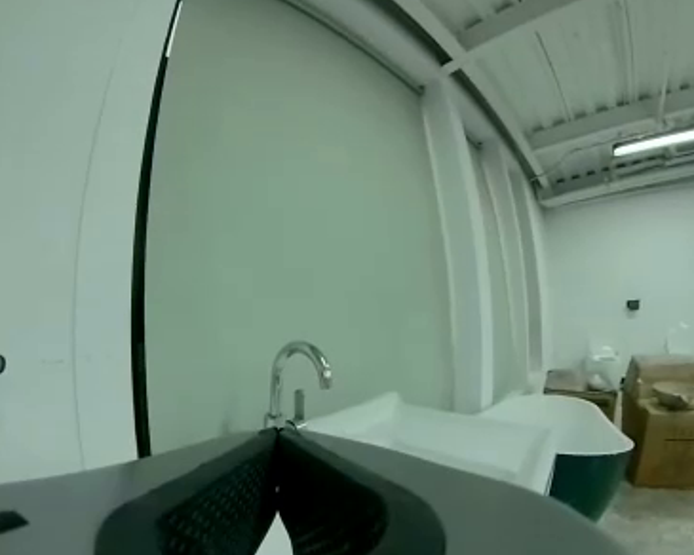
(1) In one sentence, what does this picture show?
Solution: A wide-angle view past a dark gripper shows a curved chrome faucet beside a white basin, with a dark green and white tub and cardboard boxes further back in a pale room.
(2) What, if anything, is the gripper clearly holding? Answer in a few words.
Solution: Nothing that can be seen.
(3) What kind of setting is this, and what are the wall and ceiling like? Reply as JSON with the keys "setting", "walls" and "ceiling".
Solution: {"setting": "indoor room resembling a workshop or warehouse", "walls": "pale, whitish-green", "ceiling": "white with exposed beams and a bright strip light"}
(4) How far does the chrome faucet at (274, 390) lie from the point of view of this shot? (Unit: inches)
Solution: Roughly 20.4 inches.
